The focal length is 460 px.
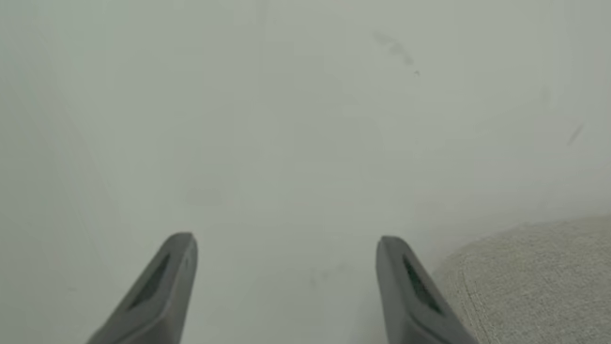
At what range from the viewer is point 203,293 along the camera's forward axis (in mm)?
485

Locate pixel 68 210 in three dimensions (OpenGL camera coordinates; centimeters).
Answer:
(-23.8, -3.8, -45.0)

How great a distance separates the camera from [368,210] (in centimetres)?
44.3

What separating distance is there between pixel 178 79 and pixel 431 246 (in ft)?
0.936

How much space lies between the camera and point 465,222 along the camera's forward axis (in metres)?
0.445

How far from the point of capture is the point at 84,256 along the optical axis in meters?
0.469

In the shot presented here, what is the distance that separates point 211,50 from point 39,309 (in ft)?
1.171

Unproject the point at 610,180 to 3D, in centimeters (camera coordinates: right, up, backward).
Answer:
(27.9, -0.8, -42.5)

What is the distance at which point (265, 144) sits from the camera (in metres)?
0.420

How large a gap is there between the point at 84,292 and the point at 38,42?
26.1 centimetres

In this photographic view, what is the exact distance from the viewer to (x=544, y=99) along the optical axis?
1.307 feet

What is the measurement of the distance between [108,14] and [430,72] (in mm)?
268

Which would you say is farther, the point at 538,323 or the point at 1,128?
the point at 1,128

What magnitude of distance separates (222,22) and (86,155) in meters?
0.179

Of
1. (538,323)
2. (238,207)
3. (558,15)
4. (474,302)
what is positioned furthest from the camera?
(238,207)

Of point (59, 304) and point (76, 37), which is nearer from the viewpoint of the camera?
point (76, 37)

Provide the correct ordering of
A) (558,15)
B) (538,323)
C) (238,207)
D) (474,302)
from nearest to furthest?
(538,323) → (474,302) → (558,15) → (238,207)

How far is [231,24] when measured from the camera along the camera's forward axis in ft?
1.257

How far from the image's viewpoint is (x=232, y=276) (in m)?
0.476

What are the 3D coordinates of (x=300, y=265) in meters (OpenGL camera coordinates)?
(-0.006, -0.097, -0.469)

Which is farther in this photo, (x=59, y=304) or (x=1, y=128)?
(x=59, y=304)

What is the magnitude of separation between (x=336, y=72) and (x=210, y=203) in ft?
0.557

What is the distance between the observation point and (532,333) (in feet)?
0.694
